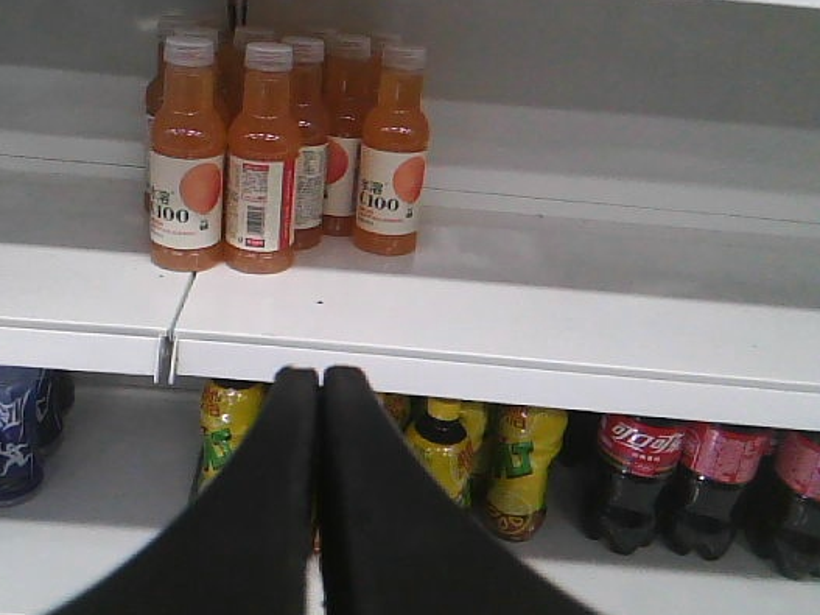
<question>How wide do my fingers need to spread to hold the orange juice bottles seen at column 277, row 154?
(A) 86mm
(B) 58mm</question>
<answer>(B)</answer>
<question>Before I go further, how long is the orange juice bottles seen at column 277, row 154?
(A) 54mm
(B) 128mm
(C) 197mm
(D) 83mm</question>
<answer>(C)</answer>
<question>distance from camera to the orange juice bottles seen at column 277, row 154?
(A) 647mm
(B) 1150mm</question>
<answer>(A)</answer>
